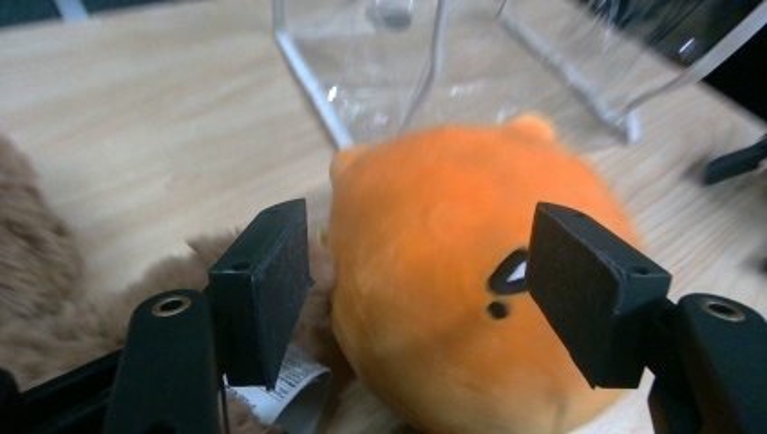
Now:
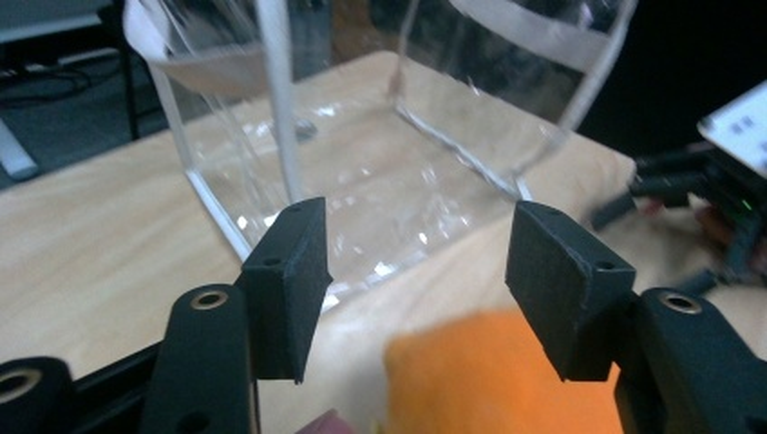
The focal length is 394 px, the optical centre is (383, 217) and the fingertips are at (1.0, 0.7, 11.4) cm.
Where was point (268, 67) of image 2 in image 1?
out of view
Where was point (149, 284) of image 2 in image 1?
[232, 135]
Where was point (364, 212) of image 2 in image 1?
[457, 109]
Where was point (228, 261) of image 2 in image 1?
[313, 130]
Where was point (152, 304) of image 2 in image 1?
[234, 155]
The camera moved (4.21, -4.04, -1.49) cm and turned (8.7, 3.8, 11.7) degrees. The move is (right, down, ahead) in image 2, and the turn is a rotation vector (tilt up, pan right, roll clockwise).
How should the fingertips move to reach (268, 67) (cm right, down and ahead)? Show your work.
In image 1: out of view, so can't triangulate
Estimated depth ≈ 15.1 cm
Right of the camera = (x - centre x) * depth / focal length = (268 - 383) * 15.1 / 394 = -4.4 cm
Down from the camera = (y - centre y) * depth / focal length = (67 - 217) * 15.1 / 394 = -5.7 cm
From the fingertips = (right, down, depth) - fingertips = (-4.4, -5.7, 15.1) - (1.0, 0.7, 11.4) = (-5.4, -6.4, 3.7) cm
Between the fingers? no
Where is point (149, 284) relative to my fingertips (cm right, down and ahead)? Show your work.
In image 1: (232, 135)
Lens distortion: small
Without the rotation = (232, 135) rotated by (-8.7, -3.8, -11.7) degrees = (196, 229)
Parallax in y = 229 - 284 = -55 px
Pixels from centre = 229 - 217 = 12 px
Depth = (focal length * move down - pixels from centre * move ahead) / parallax = (394 * (-4.04) - 12 * (-1.49)) / (-55) = (-1591.76 - (-17.88)) / (-55) = -1573.88 / (-55) = 28.6 cm
Right of the camera ≈ -17.2 cm
Down from the camera ≈ 4.9 cm
From the fingertips = (right, down, depth) - fingertips = (-17.2, 4.9, 28.6) - (1.0, 0.7, 11.4) = (-18.2, 4.2, 17.2) cm
Between the fingers? no
